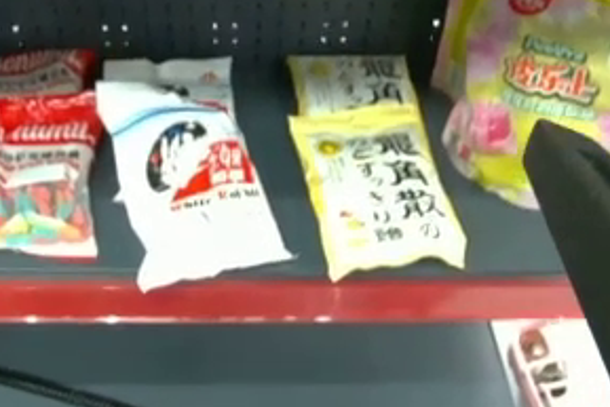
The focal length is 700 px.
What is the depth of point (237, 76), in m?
0.745
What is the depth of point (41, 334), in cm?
95.9
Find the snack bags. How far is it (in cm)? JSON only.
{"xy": [180, 169], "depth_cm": 60.3}
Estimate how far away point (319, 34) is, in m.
0.734
